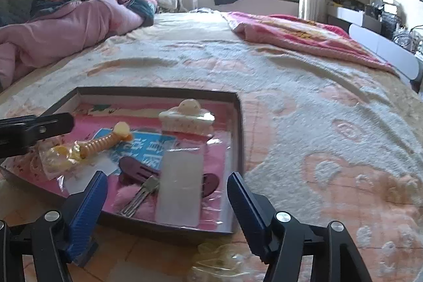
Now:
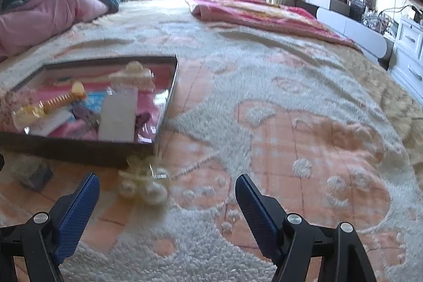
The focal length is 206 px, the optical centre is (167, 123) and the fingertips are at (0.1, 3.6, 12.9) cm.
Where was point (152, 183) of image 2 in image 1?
[226, 274]
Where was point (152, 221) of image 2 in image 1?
out of view
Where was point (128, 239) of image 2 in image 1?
out of view
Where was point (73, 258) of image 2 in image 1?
out of view
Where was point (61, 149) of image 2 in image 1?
[110, 219]
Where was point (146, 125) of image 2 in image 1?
[214, 194]
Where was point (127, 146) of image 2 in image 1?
[200, 233]
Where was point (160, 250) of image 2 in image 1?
out of view
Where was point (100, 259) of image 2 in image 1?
out of view
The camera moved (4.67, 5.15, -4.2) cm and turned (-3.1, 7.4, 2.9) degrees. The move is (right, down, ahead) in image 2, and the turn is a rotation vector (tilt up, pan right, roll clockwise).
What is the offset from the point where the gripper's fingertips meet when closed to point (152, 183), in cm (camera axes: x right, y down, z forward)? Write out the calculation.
In image 1: (226, 274)
Lens distortion: too large to triangulate
Estimated depth: about 16.3 cm
Right of the camera: about -1.2 cm
Down from the camera: about 4.9 cm
From the fingertips = (right, down, depth) - fingertips = (-1.2, 4.9, 16.3) - (0.1, 3.6, 12.9) = (-1.3, 1.3, 3.4) cm
Would the fingertips close on that exact spot? no
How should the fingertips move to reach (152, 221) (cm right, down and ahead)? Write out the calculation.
In image 1: out of view, so can't triangulate
Estimated depth: about 15.2 cm
Right of the camera: about -1.2 cm
Down from the camera: about 7.9 cm
From the fingertips = (right, down, depth) - fingertips = (-1.2, 7.9, 15.2) - (0.1, 3.6, 12.9) = (-1.3, 4.3, 2.3) cm
Would the fingertips close on that exact spot? no
